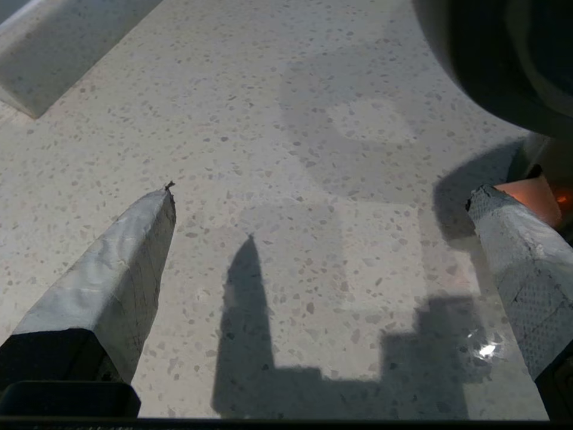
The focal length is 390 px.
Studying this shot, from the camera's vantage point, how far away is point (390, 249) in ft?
0.55

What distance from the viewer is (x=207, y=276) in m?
0.17

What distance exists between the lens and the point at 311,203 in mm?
186

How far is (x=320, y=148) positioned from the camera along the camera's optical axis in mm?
200

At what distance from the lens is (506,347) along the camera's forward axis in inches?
5.62

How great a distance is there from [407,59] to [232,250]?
0.15 meters

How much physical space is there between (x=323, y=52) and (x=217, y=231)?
0.426 feet

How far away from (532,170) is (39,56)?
0.27m

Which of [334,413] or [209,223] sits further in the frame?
[209,223]

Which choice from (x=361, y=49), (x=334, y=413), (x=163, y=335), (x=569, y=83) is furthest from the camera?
(x=361, y=49)

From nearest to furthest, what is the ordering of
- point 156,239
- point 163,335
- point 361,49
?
point 156,239 < point 163,335 < point 361,49

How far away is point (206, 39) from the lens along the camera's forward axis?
257 millimetres

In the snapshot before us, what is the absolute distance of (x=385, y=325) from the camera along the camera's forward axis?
6.05 inches

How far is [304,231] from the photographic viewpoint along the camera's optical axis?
0.18 m

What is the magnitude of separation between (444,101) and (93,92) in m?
0.21

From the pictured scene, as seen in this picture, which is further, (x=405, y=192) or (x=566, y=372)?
(x=405, y=192)

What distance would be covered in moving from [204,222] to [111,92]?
0.12 metres

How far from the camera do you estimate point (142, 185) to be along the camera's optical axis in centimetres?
20.6

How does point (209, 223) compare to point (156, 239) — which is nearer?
point (156, 239)

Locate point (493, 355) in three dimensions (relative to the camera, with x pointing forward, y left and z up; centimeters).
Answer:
(14.2, -7.9, -5.3)

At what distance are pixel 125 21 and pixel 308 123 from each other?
161mm

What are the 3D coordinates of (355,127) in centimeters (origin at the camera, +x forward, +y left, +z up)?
(20.3, -3.7, 4.6)

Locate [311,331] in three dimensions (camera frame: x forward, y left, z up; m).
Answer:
(0.157, -0.010, -0.048)
